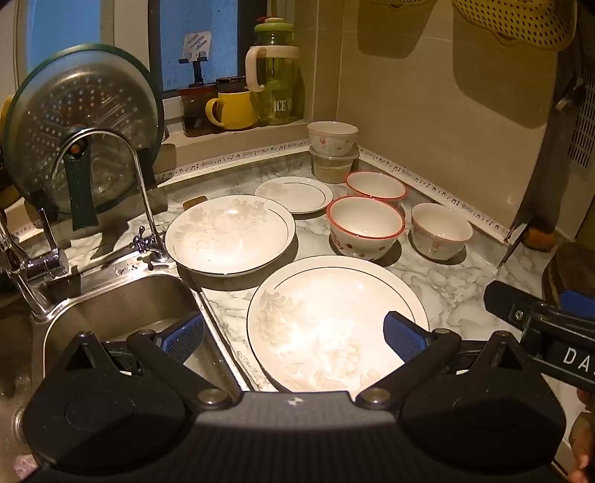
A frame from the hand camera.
Along the camera's viewing axis, the yellow mug seen at (232, 109) is 51.6cm out.
From the green jar seen at (276, 74) to the steel sink seen at (111, 304) it is 56.8cm.
In this image, the depth of the surface at (411, 81) is roughly 43.9cm.
The green jar seen at (276, 74) sits 52.5cm from the camera.
